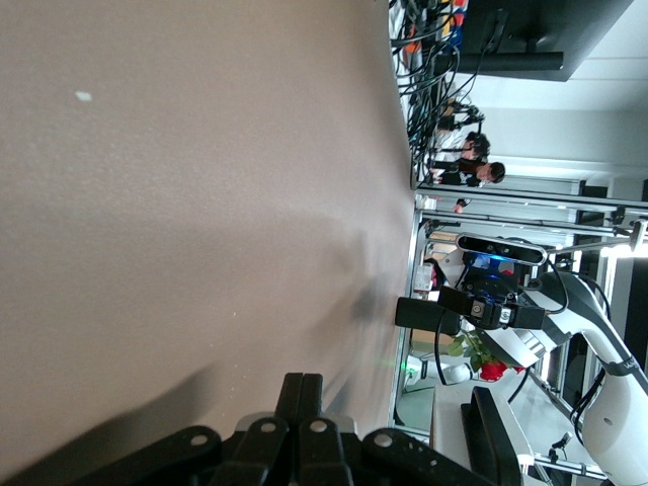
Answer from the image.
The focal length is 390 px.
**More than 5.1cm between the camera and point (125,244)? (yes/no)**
Yes.

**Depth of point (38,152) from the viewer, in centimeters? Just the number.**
9.0

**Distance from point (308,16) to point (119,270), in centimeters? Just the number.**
20.3

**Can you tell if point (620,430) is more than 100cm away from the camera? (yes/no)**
No.

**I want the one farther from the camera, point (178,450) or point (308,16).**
point (308,16)

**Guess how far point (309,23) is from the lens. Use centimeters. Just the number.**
24.7

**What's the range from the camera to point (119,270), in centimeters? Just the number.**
11.9

